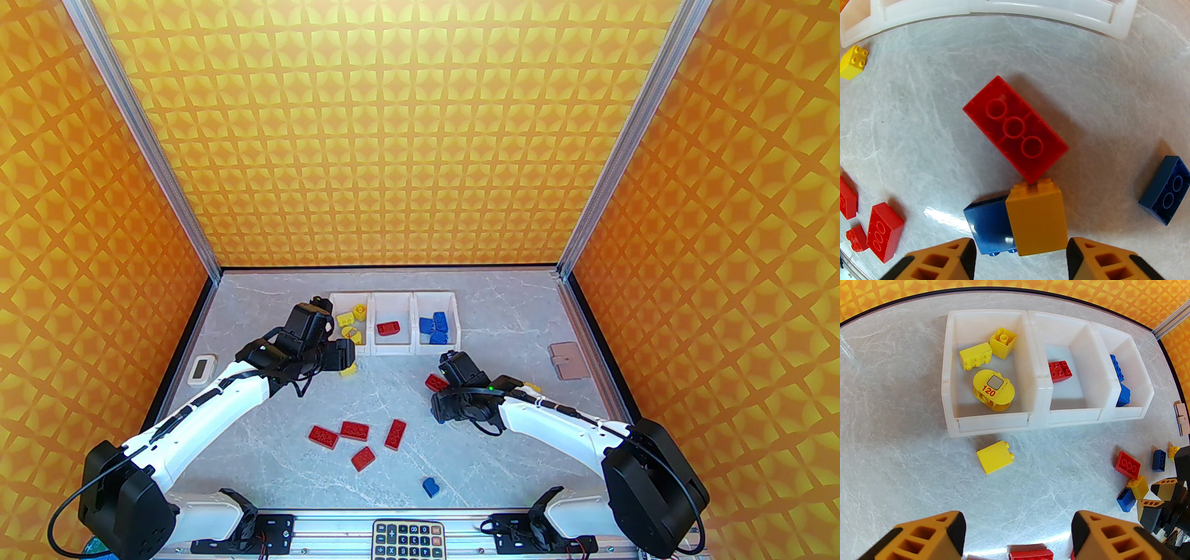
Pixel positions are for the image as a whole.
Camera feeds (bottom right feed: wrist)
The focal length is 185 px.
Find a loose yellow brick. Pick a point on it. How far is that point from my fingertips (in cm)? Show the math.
Where the fingertips would meet: pixel (1004, 511), depth: about 9.2 cm
Loose yellow brick: pixel (995, 456), depth: about 23.3 cm
Ahead = object depth - fingertip depth = 23.3 - 9.2 = 14.1 cm
Right of the fingertips: about -1.8 cm
Down from the fingertips: about -0.8 cm
Straight-line distance = sqrt(ahead^2 + right^2 + down^2) = sqrt(14.1^2 + (-1.8)^2 + (-0.8)^2) = 14.2 cm
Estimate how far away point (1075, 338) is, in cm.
30.7
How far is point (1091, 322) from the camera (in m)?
0.268
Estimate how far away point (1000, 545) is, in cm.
23.3
